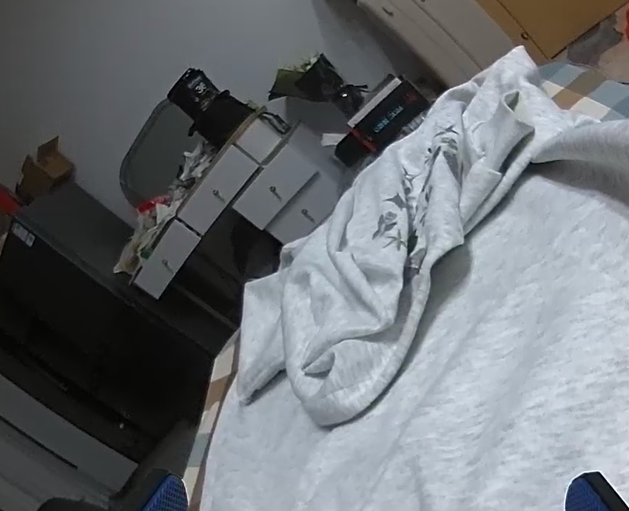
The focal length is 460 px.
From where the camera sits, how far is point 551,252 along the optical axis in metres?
0.23

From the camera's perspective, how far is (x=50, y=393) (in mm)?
2329

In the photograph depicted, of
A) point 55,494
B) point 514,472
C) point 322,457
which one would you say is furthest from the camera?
point 55,494

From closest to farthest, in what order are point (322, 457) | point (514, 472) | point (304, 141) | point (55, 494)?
point (514, 472), point (322, 457), point (304, 141), point (55, 494)

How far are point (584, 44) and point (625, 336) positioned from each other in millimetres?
1953

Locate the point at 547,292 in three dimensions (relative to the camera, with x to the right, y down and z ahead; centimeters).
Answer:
(12.0, 1.6, 21.4)

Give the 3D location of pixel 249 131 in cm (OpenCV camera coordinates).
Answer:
(-24.3, -45.4, 160.6)

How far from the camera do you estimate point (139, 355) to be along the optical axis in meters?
2.04

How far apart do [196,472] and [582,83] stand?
0.60 meters

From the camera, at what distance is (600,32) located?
149.3 centimetres

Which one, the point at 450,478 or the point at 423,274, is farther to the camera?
the point at 423,274

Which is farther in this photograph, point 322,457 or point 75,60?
point 75,60

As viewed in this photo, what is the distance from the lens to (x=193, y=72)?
5.033 feet

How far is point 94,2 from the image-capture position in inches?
69.29

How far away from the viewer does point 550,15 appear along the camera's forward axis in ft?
5.27

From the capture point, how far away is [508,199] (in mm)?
327

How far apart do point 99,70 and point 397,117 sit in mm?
1515

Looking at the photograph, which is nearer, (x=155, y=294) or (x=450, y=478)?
(x=450, y=478)

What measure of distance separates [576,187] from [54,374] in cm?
271.3

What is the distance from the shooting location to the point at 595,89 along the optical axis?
1.173ft

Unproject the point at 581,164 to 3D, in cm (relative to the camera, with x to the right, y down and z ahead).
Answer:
(16.8, -6.6, 25.6)

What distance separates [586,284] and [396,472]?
0.13 meters

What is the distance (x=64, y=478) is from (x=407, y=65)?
3034 mm
